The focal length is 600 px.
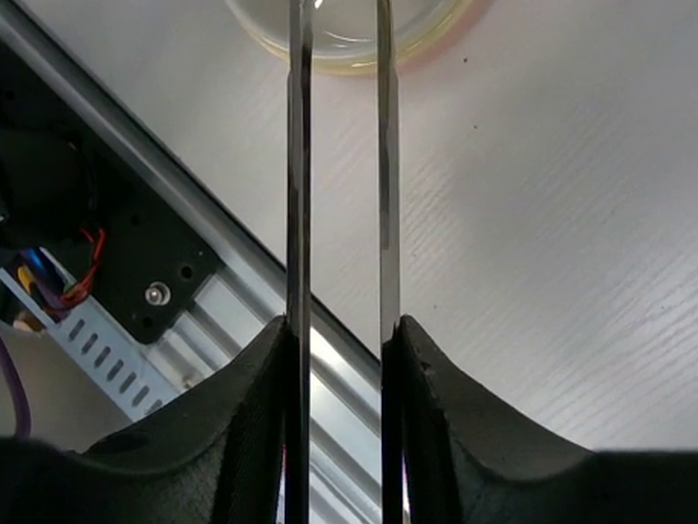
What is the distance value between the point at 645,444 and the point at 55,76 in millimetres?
352

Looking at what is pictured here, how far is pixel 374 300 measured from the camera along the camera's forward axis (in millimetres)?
296

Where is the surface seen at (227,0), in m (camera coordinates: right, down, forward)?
(-0.047, -0.101, 0.226)

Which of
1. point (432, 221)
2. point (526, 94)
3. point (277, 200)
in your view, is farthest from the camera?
point (277, 200)

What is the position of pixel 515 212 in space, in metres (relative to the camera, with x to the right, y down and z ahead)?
(0.075, -0.022, 0.267)

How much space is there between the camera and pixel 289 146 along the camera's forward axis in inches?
11.11

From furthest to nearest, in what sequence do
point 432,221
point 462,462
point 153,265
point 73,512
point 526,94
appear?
point 153,265 → point 432,221 → point 526,94 → point 462,462 → point 73,512

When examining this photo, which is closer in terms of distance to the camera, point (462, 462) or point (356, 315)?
point (462, 462)

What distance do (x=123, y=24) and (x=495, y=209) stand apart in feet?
0.695

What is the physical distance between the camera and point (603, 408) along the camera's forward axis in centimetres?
27.5

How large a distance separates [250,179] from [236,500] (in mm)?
238

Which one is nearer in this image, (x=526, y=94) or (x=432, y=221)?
(x=526, y=94)

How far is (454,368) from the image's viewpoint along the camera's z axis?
10.7 centimetres

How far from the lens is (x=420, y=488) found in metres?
0.102

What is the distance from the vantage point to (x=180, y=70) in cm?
30.0

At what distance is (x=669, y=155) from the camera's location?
0.797 feet

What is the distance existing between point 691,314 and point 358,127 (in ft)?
0.558

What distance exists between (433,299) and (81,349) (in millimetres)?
215

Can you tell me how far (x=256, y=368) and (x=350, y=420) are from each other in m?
0.221

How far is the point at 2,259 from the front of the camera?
0.261 meters

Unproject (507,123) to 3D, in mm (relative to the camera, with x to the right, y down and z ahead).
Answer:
(70, -61, 259)

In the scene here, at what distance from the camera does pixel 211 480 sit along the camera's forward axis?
2.55 inches
